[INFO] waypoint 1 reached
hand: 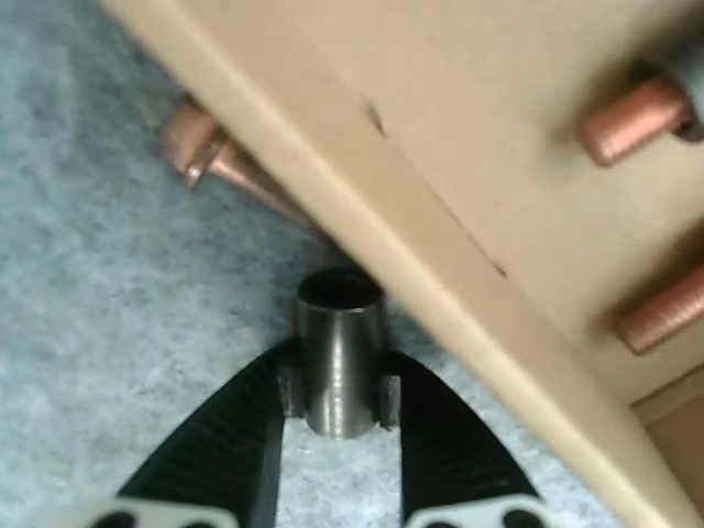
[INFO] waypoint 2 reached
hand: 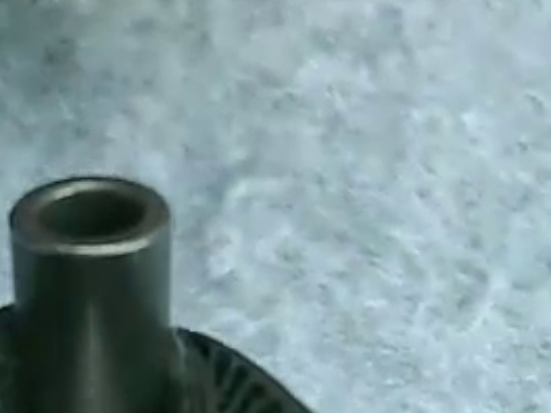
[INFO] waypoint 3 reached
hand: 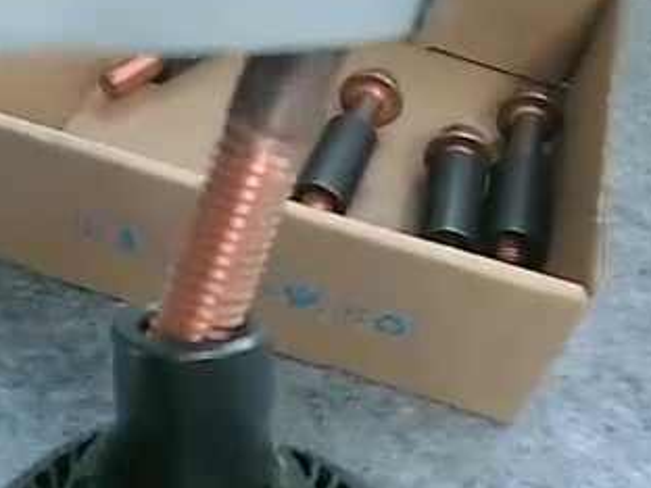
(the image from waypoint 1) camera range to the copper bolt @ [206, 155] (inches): 3
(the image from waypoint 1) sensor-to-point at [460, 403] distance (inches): 4
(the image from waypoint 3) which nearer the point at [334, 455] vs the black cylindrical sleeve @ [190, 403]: black cylindrical sleeve @ [190, 403]
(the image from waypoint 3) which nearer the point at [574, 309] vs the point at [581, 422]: point at [574, 309]
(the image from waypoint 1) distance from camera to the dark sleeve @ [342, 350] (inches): 4
